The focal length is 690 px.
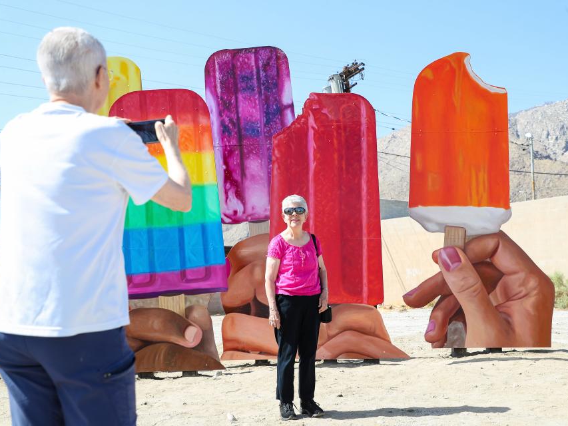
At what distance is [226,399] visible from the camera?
5511 millimetres

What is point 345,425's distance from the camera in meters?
4.45

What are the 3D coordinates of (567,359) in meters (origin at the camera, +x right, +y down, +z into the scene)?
(2.79, 1.45, 6.73)

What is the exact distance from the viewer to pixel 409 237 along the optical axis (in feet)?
59.4

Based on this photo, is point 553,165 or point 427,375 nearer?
point 427,375

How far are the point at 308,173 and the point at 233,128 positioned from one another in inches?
37.9

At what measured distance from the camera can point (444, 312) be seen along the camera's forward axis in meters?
7.11

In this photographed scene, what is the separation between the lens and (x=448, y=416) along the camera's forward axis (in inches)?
183

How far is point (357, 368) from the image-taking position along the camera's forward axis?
671 cm

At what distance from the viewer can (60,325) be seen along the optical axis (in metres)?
1.67

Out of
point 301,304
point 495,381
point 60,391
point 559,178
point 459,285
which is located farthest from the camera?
point 559,178

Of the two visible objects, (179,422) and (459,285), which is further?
(459,285)

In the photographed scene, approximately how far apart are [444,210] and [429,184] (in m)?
0.31

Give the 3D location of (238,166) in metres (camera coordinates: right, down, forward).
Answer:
(-0.49, -0.50, 7.28)

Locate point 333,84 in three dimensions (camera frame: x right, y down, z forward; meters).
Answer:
(1.42, -3.69, 19.74)

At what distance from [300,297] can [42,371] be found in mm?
3081

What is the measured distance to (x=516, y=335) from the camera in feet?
23.0

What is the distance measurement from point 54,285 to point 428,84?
612 cm

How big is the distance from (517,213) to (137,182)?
1556 centimetres

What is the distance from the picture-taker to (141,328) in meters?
6.78

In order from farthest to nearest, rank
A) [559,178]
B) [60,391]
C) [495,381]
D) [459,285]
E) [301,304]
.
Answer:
[559,178] → [459,285] → [495,381] → [301,304] → [60,391]

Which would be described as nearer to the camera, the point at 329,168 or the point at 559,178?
the point at 329,168

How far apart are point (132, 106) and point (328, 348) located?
318cm
